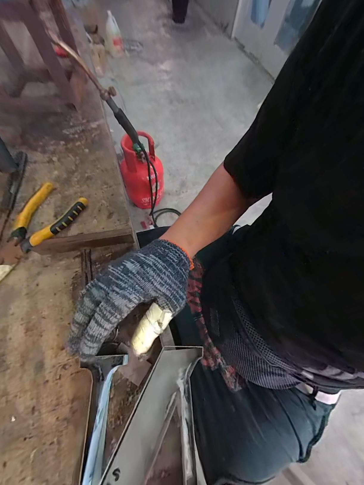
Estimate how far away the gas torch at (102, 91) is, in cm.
46.9
